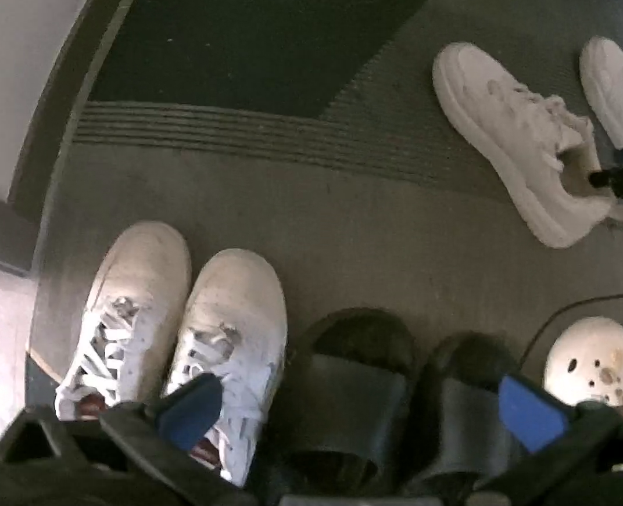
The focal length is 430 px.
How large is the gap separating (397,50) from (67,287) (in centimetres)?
47.9

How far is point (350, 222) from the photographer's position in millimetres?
453

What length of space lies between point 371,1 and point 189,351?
488 millimetres

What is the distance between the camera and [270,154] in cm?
46.0

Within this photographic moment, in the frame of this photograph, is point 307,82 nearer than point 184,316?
No

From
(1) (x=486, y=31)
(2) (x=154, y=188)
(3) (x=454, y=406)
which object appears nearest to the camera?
(3) (x=454, y=406)

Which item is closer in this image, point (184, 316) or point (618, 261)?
point (184, 316)

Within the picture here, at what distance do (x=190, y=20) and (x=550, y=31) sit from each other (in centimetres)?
53.4

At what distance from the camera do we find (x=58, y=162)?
1.453ft

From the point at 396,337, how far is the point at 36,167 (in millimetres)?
436

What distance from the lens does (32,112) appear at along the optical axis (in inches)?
15.41

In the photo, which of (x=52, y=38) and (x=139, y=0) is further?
(x=139, y=0)

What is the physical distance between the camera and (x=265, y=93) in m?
0.473

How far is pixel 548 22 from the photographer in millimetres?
548

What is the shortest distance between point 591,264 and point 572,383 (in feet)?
0.551

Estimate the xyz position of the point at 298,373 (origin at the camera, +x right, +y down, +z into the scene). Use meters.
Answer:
(-0.014, 0.112, 0.397)

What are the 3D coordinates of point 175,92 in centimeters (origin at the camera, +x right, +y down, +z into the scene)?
(-16.3, -18.7, 46.6)

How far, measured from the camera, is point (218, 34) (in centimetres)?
48.4

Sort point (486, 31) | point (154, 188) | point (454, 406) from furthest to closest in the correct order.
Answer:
point (486, 31) > point (154, 188) > point (454, 406)

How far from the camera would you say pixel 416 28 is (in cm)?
51.2

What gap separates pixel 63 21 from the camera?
401mm

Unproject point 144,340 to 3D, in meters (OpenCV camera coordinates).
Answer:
(-0.145, 0.073, 0.350)

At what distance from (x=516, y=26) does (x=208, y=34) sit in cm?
44.0
